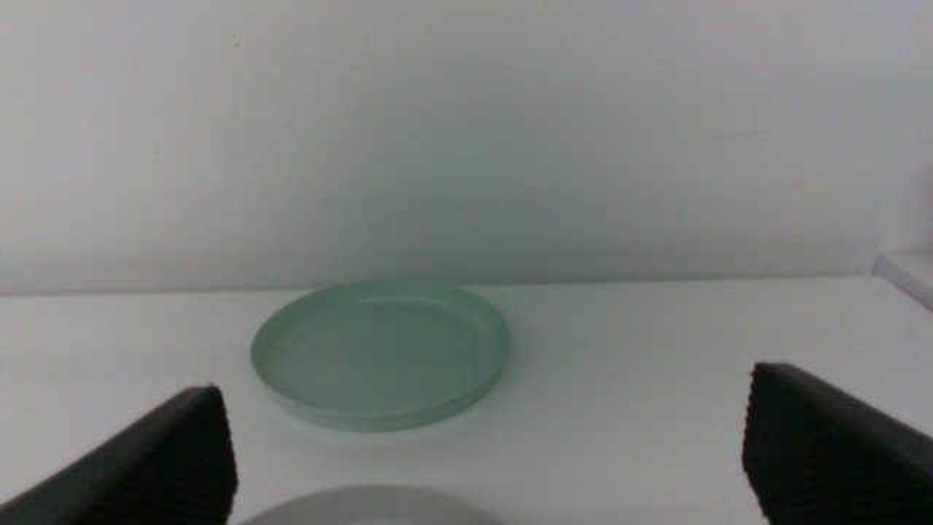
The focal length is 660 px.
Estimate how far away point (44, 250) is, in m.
0.639
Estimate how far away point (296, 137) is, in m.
0.612
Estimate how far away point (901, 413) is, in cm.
44.2
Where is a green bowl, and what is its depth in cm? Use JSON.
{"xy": [381, 355], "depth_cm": 50.1}
